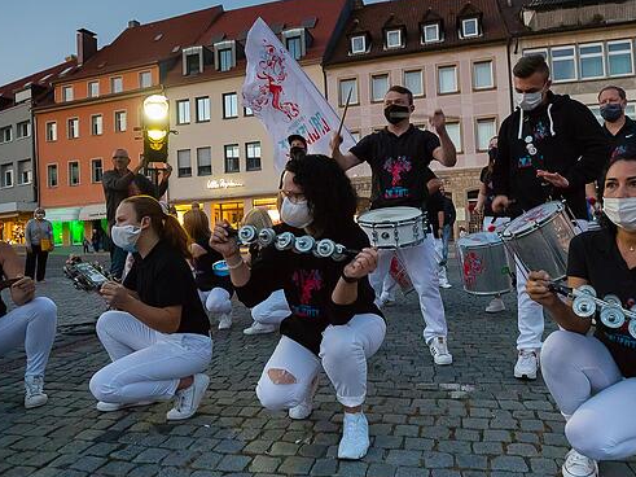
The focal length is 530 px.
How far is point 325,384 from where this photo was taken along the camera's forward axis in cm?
407

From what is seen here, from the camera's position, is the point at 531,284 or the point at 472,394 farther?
the point at 472,394

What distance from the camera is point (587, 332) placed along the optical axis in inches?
98.1

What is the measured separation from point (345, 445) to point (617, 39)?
3073cm

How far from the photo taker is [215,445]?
2.97 m

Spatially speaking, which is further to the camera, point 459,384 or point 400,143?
point 400,143

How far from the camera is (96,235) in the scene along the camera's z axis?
116 feet

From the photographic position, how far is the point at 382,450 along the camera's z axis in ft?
9.15

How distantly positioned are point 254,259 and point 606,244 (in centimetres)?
191

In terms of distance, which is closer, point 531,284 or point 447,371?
point 531,284

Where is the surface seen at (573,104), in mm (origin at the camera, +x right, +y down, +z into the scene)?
(1955, -1026, 3951)

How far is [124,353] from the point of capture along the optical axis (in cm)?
391

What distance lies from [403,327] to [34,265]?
1237 centimetres

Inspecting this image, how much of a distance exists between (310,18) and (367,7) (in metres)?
3.96

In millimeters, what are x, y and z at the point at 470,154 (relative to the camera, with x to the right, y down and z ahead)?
(8569, -4680, 29138)

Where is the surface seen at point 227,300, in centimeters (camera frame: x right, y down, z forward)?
(-112, 76, 662)

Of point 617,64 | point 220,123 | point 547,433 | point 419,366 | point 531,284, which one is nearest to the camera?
point 531,284

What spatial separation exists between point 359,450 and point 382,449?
159mm

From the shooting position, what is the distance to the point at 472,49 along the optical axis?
2893 centimetres

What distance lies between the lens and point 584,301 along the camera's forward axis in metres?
2.19

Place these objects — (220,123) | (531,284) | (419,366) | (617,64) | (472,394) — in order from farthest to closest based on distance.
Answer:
(220,123) → (617,64) → (419,366) → (472,394) → (531,284)

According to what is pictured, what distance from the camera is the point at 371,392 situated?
378 centimetres

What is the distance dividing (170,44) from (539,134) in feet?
128
